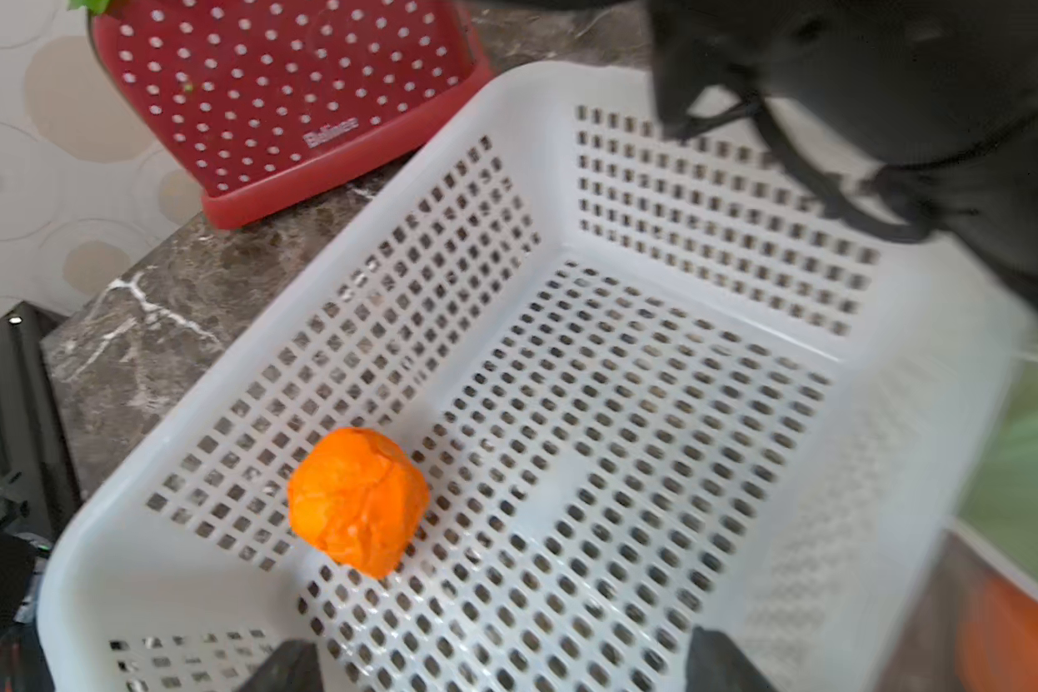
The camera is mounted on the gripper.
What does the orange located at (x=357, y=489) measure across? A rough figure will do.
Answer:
6 cm
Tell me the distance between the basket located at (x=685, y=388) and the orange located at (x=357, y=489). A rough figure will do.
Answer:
18 cm
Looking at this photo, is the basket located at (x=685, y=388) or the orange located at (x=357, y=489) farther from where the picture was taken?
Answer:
the basket
